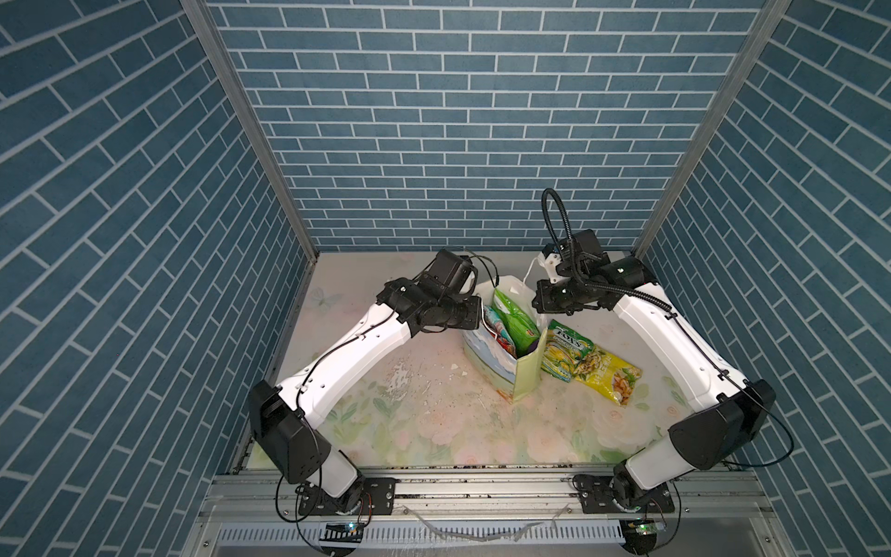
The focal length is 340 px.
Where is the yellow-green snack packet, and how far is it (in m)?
(598, 369), 0.912 m
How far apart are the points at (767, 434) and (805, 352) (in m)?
0.22
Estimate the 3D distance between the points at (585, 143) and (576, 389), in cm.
67.8
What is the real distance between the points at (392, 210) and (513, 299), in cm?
52.6
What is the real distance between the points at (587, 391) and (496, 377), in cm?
28.2
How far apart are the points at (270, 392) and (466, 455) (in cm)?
53.7
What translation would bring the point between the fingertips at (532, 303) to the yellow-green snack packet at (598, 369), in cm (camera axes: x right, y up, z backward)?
20.1, -18.2, -12.4
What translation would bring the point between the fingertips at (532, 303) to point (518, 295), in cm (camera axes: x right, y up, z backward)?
-2.4, 1.7, -5.5
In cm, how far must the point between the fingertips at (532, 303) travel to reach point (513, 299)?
8.5
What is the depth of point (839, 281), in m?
0.60
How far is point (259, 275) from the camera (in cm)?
95.0
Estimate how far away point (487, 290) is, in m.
0.85
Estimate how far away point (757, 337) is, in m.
0.77
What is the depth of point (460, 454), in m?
0.82
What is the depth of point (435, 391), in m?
0.91
